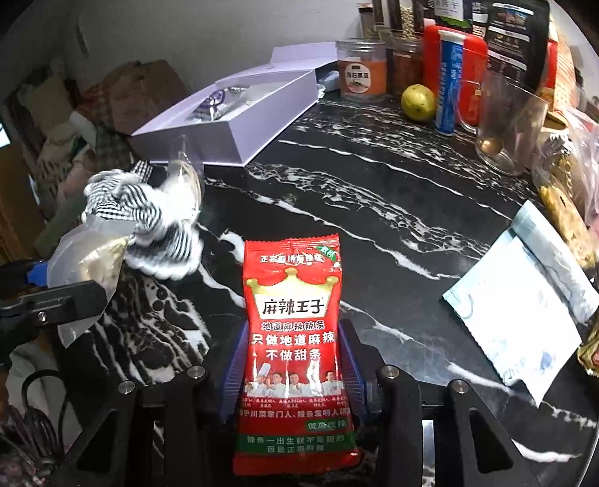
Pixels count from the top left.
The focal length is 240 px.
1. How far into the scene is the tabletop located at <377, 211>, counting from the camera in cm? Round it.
19 cm
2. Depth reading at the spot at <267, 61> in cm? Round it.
60 cm
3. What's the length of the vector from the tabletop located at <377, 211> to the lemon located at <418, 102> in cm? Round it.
20 cm
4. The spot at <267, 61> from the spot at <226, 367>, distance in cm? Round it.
81 cm
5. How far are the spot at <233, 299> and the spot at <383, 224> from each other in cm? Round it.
12 cm
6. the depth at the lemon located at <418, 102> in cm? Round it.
26 cm
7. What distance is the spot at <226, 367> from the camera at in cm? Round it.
8 cm
